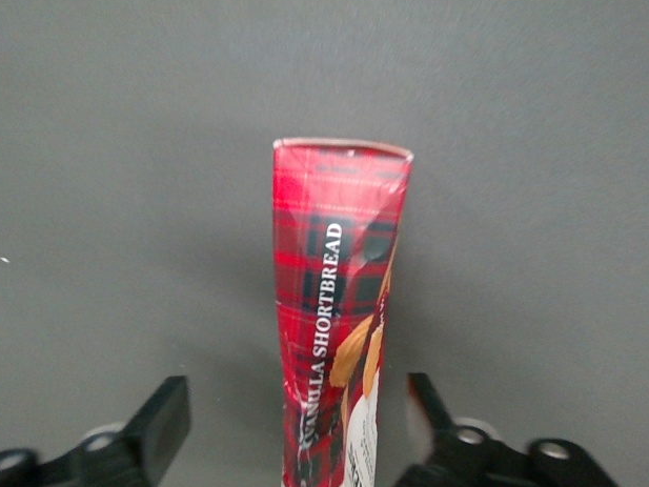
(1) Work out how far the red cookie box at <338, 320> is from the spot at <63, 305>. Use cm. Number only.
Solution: 21.0
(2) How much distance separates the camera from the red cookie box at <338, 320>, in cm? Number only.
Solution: 13.4
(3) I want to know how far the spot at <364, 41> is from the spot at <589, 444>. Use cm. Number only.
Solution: 26.0
